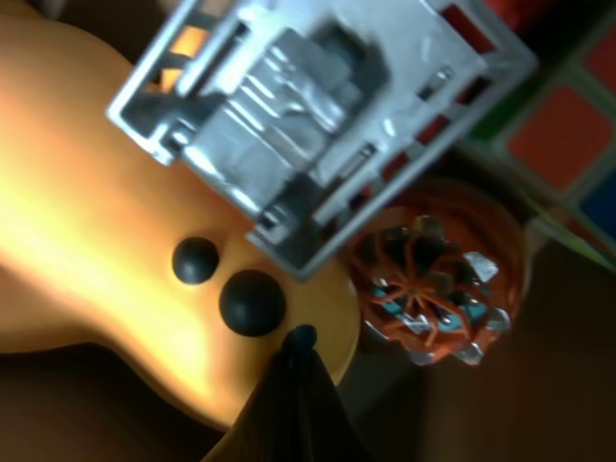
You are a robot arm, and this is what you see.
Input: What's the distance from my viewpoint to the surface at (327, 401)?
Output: I'd estimate 7.1 centimeters.
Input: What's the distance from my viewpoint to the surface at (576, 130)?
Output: I'd estimate 8.1 centimeters.
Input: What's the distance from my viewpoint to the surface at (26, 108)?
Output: I'd estimate 9.2 centimeters.
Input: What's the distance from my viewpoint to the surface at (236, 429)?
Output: I'd estimate 6.3 centimeters.
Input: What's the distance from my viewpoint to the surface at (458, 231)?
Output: I'd estimate 10.1 centimeters.
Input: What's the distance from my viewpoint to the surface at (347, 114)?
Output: I'd estimate 6.0 centimeters.
